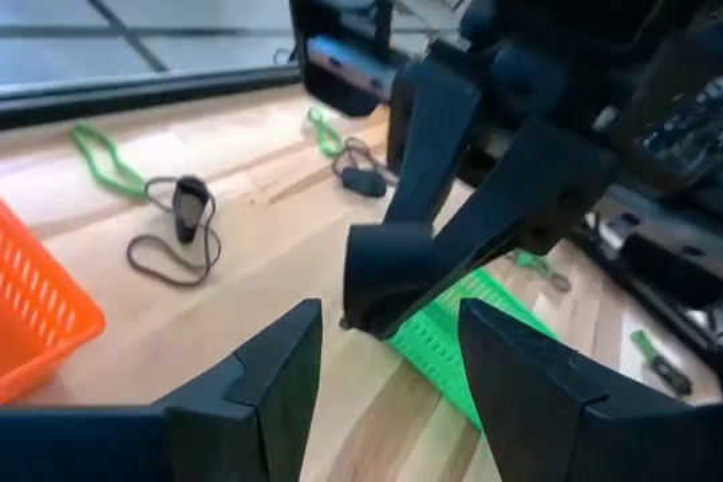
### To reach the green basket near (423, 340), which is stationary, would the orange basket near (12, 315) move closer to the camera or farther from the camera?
Farther.

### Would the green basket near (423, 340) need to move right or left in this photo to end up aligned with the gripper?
Left.

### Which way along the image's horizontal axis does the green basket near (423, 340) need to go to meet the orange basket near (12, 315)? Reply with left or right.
Left.

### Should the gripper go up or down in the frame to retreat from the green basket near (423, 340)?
Up.

